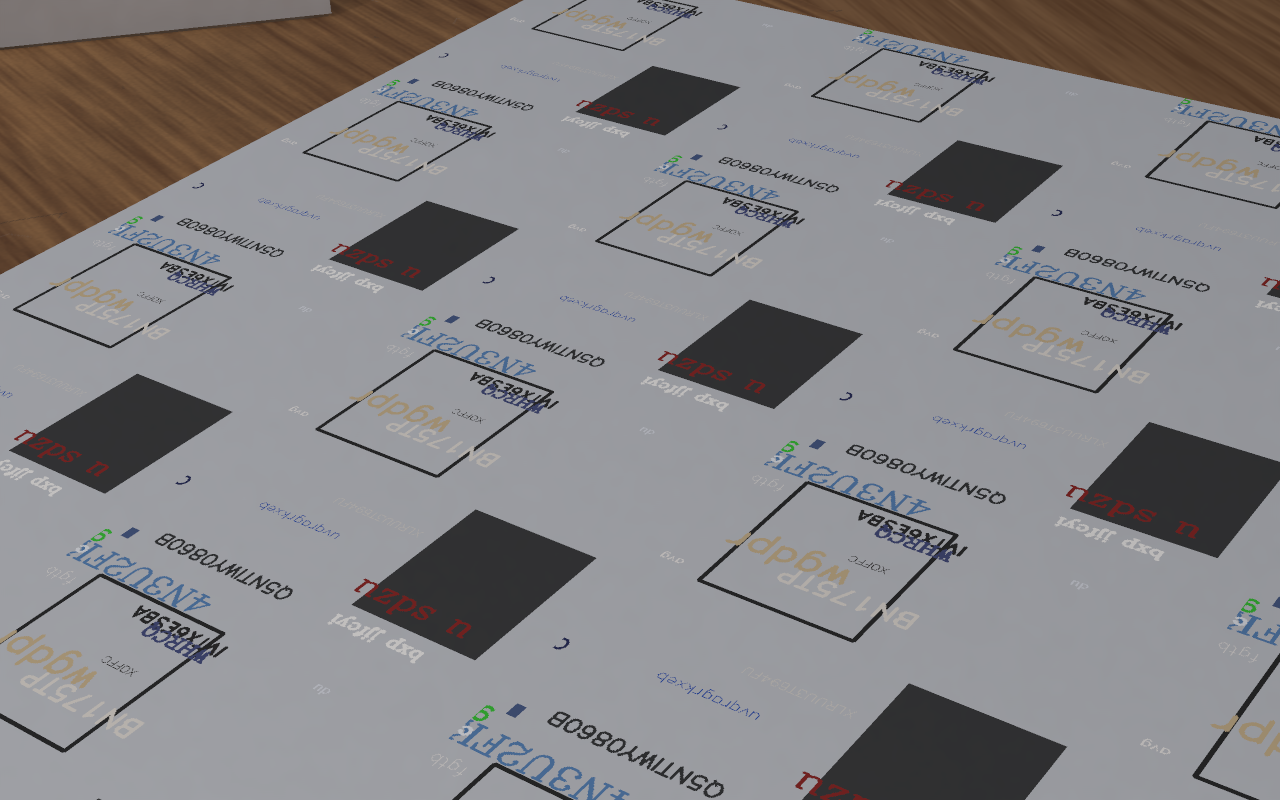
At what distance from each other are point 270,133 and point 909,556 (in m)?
0.161

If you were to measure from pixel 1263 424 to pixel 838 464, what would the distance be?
5.6 centimetres

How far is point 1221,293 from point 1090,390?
34 mm

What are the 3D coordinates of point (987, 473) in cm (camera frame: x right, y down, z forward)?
(4.4, 0.9, 26.5)

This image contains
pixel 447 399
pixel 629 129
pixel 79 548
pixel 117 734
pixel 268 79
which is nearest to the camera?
pixel 117 734

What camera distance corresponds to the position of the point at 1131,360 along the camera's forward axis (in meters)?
0.286

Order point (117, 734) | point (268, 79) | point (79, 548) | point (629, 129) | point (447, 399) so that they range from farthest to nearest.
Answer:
point (268, 79), point (629, 129), point (447, 399), point (79, 548), point (117, 734)

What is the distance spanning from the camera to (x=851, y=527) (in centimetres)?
25.7

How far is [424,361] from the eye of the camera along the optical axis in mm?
295

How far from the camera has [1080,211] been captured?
0.324 meters

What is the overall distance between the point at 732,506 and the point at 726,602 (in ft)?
0.064

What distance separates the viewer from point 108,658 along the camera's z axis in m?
0.242

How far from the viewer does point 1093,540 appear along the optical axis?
0.826 feet

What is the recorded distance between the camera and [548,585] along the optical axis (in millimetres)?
250

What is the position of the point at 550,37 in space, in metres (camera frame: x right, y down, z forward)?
(-0.017, -0.068, 0.393)

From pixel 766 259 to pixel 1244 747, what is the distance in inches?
4.73

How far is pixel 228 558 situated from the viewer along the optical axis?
0.257 m

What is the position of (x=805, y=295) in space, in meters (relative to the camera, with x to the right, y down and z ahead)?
(0.024, -0.015, 0.306)

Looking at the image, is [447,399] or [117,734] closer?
[117,734]

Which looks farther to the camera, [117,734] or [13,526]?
[13,526]

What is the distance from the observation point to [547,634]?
0.793 ft

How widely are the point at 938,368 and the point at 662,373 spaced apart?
0.124 ft
